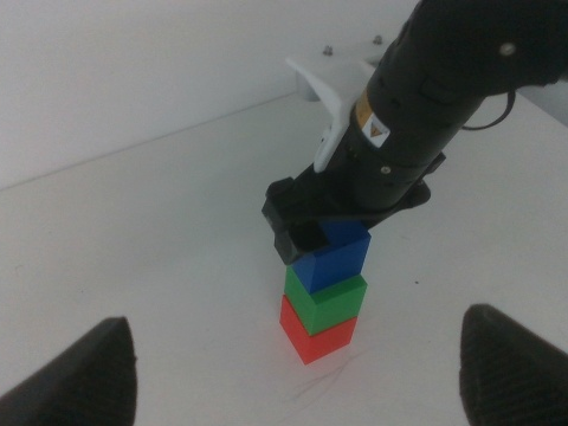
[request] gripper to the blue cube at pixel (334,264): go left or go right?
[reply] right
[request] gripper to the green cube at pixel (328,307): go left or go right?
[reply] right
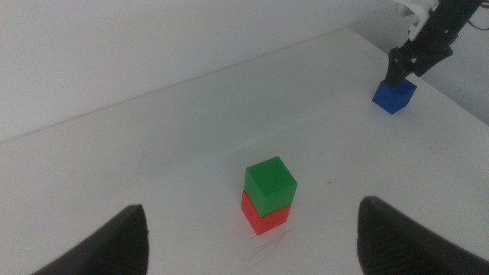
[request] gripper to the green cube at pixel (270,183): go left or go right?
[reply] right
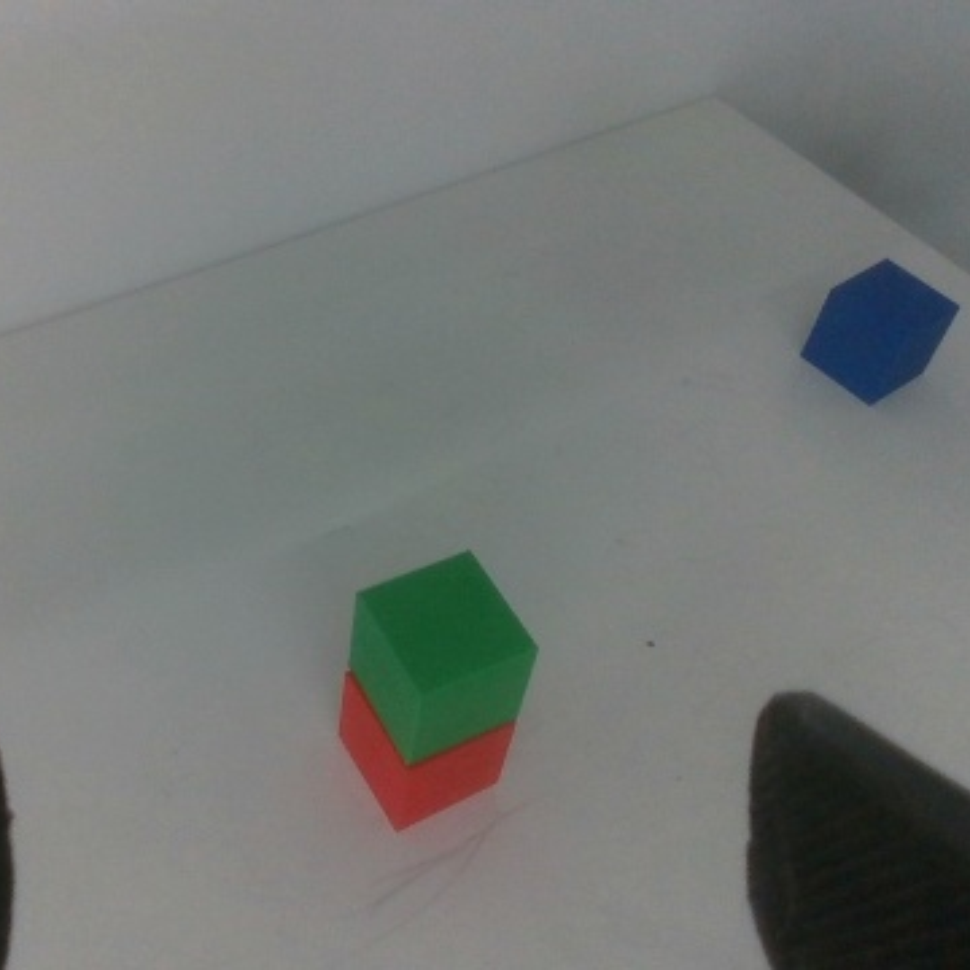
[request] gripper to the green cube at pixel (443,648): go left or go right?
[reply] right
